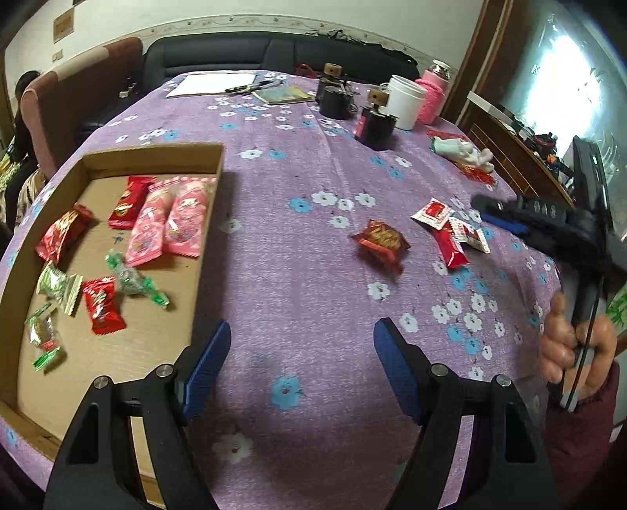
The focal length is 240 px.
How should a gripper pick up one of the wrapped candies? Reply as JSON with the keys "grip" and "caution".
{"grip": "close gently around the middle of the wrapper", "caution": "avoid squeezing hard enough to crush the candy or tear the wrapper"}
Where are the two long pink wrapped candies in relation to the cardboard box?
The two pink wrapped candies are inside the cardboard box.
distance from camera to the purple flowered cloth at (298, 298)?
7.0 in, roughly.
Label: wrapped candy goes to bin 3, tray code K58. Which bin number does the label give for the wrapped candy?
Bin 3
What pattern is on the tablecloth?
It has small white and blue flowers scattered over a purple background.
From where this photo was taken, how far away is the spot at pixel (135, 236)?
It's 6.5 in away.
